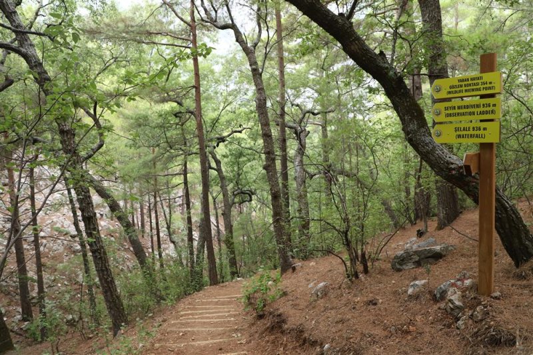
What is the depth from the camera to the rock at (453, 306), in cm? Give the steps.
Edges: (455, 292), (455, 317)
Physical span parallel to the image plane ~ 23.8 cm
Apparent span = 317 - 292 = 25 px
Focal length ~ 320 px
Depth = focal length * physical span / apparent span = 320 * 23.8 / 25 = 304.6 cm
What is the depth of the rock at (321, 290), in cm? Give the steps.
Edges: (311, 294), (329, 284)
Physical span parallel to the image plane ~ 32.7 cm
Apparent span = sqrt((329 - 311)**2 + (294 - 284)**2) = 21 px
Depth = focal length * physical span / apparent span = 320 * 32.7 / 21 = 498.3 cm
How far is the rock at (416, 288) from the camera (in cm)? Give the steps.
Edges: (407, 290), (427, 282)
Physical span parallel to the image plane ~ 26.3 cm
Apparent span = sqrt((427 - 407)**2 + (290 - 282)**2) = 22 px
Depth = focal length * physical span / apparent span = 320 * 26.3 / 22 = 382.5 cm
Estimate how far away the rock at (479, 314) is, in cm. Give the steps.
Edges: (485, 307), (474, 321)
Physical span parallel to the image plane ~ 15.5 cm
Apparent span = sqrt((485 - 474)**2 + (321 - 307)**2) = 18 px
Depth = focal length * physical span / apparent span = 320 * 15.5 / 18 = 275.6 cm
